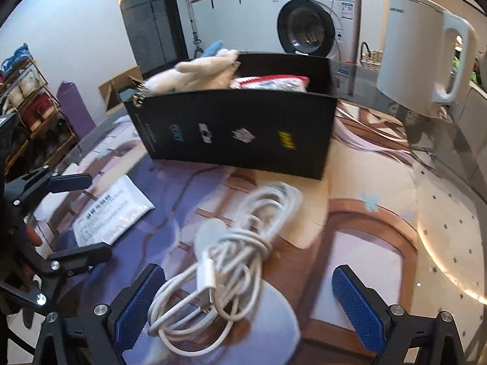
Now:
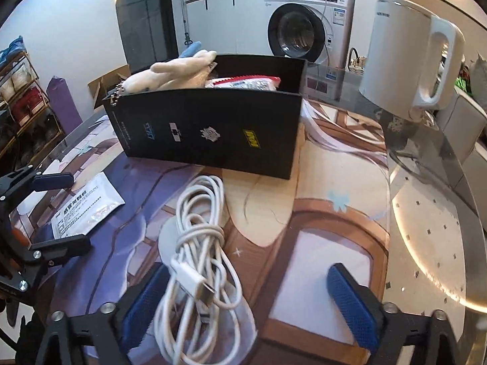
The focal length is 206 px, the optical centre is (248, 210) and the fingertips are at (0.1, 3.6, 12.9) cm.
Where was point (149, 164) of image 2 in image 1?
[176, 167]
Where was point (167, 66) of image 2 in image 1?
[192, 66]
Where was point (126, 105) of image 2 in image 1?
[151, 106]
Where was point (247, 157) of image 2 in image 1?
[280, 159]
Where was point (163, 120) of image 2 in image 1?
[191, 121]
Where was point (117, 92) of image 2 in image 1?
[141, 94]
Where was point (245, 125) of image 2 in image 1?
[279, 126]
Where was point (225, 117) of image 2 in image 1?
[257, 119]
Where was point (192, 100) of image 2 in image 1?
[221, 101]
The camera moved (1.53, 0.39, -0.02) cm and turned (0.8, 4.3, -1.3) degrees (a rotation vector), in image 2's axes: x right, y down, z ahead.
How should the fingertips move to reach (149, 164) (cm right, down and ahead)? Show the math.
In image 1: (176, 167)
Lens distortion: too large to triangulate
Estimated depth ≈ 18.3 cm
Right of the camera ≈ -9.9 cm
Down from the camera ≈ -4.5 cm
From the fingertips = (right, down, depth) - fingertips = (-9.9, -4.5, 18.3) - (0.1, 3.6, 12.9) = (-10.0, -8.1, 5.4) cm
If I closed now, would that point be between the fingertips? no
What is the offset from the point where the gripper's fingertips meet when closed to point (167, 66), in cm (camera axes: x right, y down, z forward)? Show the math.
In image 1: (192, 66)
Lens distortion: too large to triangulate
Estimated depth ≈ 13.1 cm
Right of the camera ≈ -6.9 cm
Down from the camera ≈ -12.1 cm
From the fingertips = (right, down, depth) - fingertips = (-6.9, -12.1, 13.1) - (0.1, 3.6, 12.9) = (-7.0, -15.7, 0.2) cm
If I closed now, would that point be between the fingertips? no
